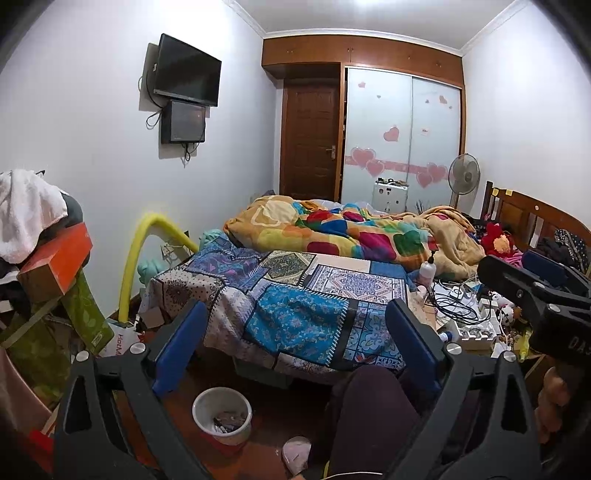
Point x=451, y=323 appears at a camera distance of 22.6 inches.
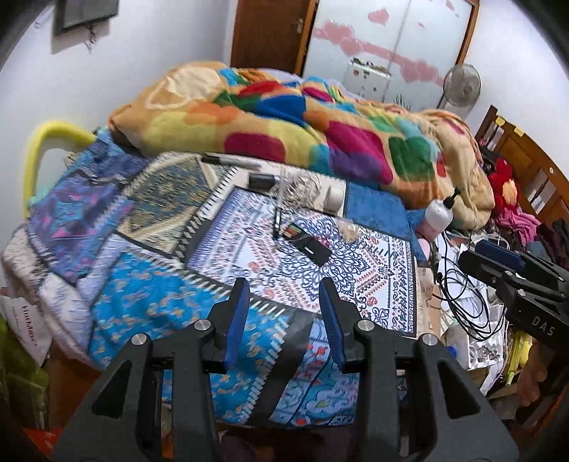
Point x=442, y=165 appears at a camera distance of 21.5 inches.
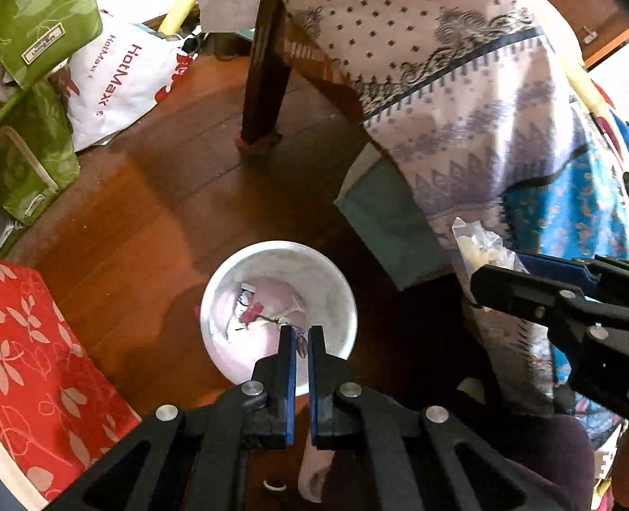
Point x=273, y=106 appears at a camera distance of 17.7 inches.
